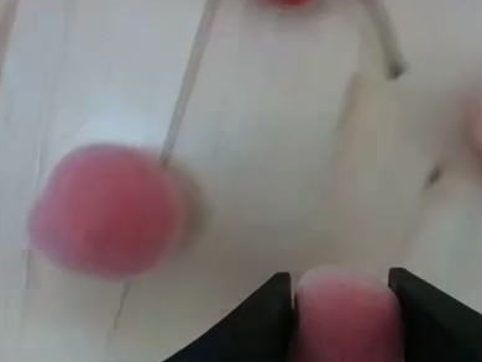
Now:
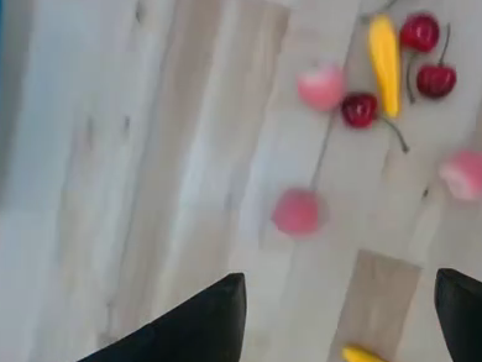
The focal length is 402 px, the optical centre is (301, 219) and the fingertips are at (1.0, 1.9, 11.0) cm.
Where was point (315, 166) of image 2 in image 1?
[177, 99]
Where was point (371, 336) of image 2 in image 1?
out of view
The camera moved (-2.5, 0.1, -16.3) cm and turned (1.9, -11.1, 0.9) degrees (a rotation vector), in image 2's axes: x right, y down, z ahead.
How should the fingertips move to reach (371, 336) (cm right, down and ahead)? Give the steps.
Same point in image 1: out of view, so can't triangulate
Depth: about 28.7 cm
Right of the camera = (x - centre x) * depth / focal length = (371 - 301) * 28.7 / 402 = 5.0 cm
Down from the camera = (y - centre y) * depth / focal length = (336 - 219) * 28.7 / 402 = 8.4 cm
From the fingertips = (right, down, depth) - fingertips = (5.0, 8.4, 28.7) - (1.0, 1.9, 11.0) = (4.0, 6.5, 17.7) cm
If I closed now, would that point be between the fingertips? no
